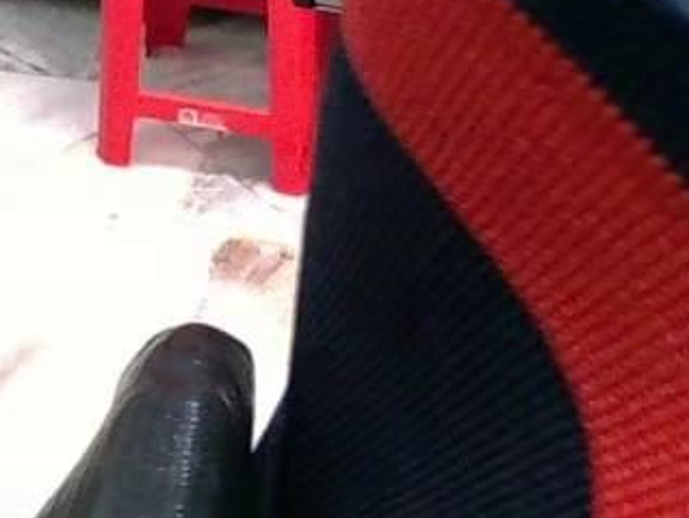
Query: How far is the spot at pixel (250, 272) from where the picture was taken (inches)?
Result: about 46.7in
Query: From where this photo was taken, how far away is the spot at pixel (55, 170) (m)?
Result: about 1.263m
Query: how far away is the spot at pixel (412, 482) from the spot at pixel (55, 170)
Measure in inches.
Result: about 50.5in
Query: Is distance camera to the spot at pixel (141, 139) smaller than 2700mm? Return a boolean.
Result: true
